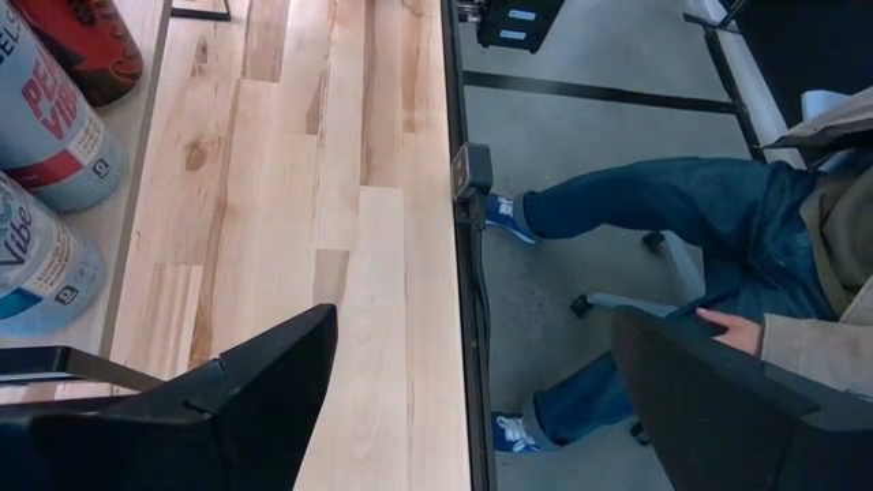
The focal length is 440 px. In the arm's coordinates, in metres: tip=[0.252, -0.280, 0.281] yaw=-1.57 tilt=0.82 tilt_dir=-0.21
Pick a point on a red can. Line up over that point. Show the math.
Red can: at (79, 27)
Going straight down, the gripper lands at: (378, 420)
Error right in the image ~ -0.177 m
Error up in the image ~ 0.165 m
Image right, in the arm's axes = (cos(yaw), sin(yaw)) = (cos(-1.57), sin(-1.57)) = (0.001, -1.000)
Image up, in the arm's axes = (-sin(yaw), cos(yaw)) = (1.000, 0.001)
Move = error right * image right + error up * image up = -0.177 * (0.001, -1.000) + 0.165 * (1.000, 0.001) = (0.165, 0.177) m
New position = tip + move = (0.252, -0.280) + (0.165, 0.177) = (0.417, -0.103) m
Distance to move = sqrt(0.165**2 + 0.177**2) = 0.242 m
Lined up already (within 0.02 m)? 0.242 >= 0.02, so no
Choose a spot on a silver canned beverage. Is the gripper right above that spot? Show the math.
Silver canned beverage: at (62, 152)
Going straight down, the gripper lands at: (378, 420)
Error right in the image ~ -0.170 m
Error up in the image ~ 0.099 m
Image right, in the arm's axes = (cos(yaw), sin(yaw)) = (cos(-1.57), sin(-1.57)) = (0.001, -1.000)
Image up, in the arm's axes = (-sin(yaw), cos(yaw)) = (1.000, 0.001)
Move = error right * image right + error up * image up = -0.170 * (0.001, -1.000) + 0.099 * (1.000, 0.001) = (0.099, 0.170) m
New position = tip + move = (0.252, -0.280) + (0.099, 0.170) = (0.351, -0.110) m
Distance to move = sqrt(0.099**2 + 0.170**2) = 0.197 m
Lined up (within 0.02 m)? 0.197 >= 0.02, so no
